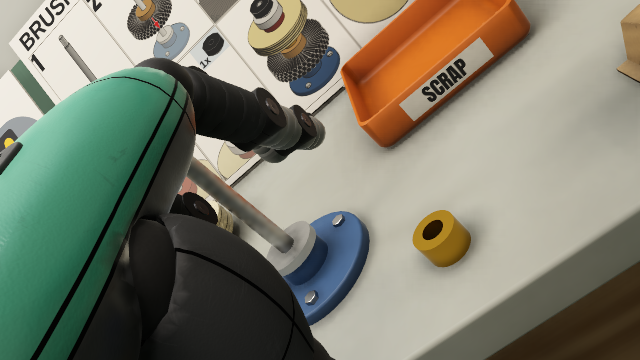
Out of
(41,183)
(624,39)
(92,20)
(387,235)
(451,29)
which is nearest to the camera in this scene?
(41,183)

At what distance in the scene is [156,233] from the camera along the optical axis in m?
0.099

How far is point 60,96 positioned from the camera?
25.18 inches

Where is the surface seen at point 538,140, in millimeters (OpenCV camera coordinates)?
(120, -22, 303)

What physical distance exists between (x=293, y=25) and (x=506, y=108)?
280 mm

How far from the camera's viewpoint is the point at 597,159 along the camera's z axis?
0.869 ft

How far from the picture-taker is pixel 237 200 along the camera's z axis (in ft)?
1.108

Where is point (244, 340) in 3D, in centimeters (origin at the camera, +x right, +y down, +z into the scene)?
(-1.4, 3.0, 10.2)

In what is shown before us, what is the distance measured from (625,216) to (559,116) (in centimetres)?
8.5

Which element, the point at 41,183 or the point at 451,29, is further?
the point at 451,29

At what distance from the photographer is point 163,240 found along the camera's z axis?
9.8cm

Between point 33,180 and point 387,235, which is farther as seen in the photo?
point 387,235

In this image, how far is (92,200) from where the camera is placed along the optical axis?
0.092m

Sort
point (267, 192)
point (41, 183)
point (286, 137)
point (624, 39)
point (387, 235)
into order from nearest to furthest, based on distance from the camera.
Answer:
1. point (41, 183)
2. point (286, 137)
3. point (624, 39)
4. point (387, 235)
5. point (267, 192)

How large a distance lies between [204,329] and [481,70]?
0.334 m

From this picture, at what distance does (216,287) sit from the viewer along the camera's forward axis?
98 mm

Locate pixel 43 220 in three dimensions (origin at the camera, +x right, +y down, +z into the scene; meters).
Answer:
(-0.042, 0.006, 0.084)

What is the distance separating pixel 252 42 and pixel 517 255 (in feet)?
1.286

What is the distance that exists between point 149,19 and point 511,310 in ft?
1.628

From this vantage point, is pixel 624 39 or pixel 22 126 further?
pixel 22 126

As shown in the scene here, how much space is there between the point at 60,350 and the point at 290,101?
50.4cm

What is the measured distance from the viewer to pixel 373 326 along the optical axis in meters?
0.300

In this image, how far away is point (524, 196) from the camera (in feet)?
0.929
